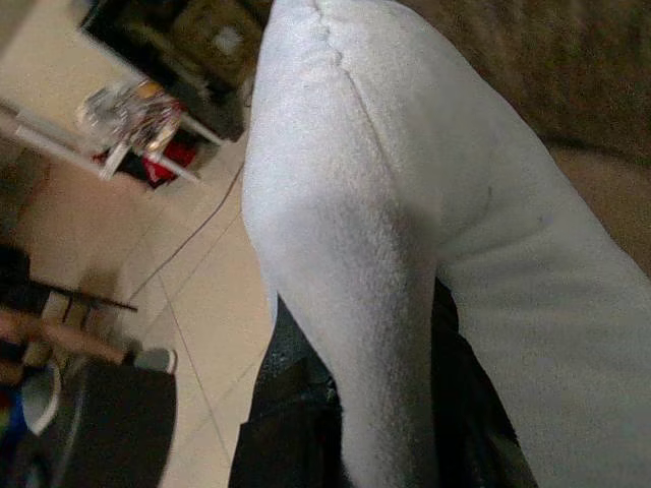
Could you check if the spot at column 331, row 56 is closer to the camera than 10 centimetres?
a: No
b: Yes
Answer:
b: Yes
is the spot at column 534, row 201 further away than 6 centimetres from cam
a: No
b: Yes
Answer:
b: Yes
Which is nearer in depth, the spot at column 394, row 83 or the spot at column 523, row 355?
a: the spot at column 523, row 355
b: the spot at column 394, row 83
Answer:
b: the spot at column 394, row 83
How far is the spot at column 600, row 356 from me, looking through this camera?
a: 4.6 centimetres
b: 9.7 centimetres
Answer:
b: 9.7 centimetres
